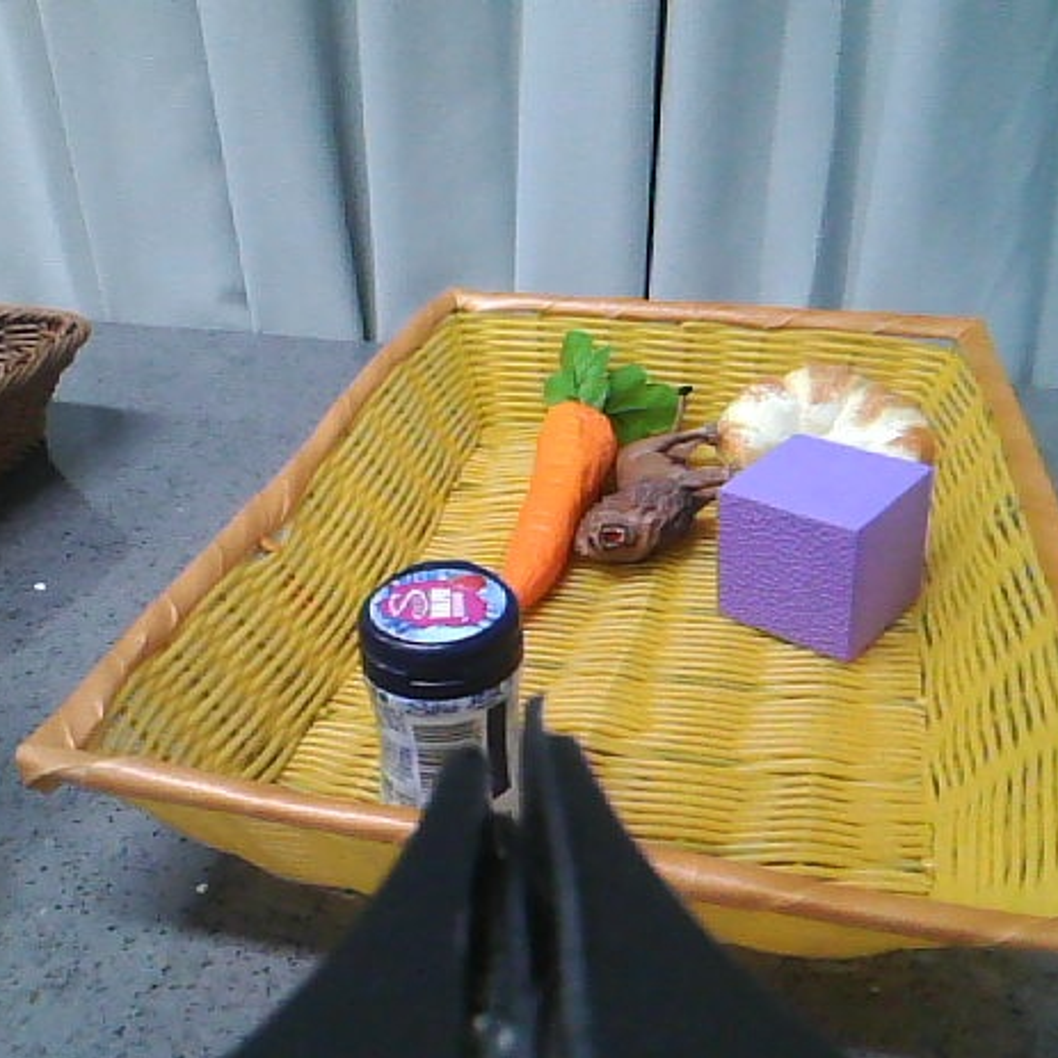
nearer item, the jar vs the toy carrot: jar
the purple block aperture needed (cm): 8.2
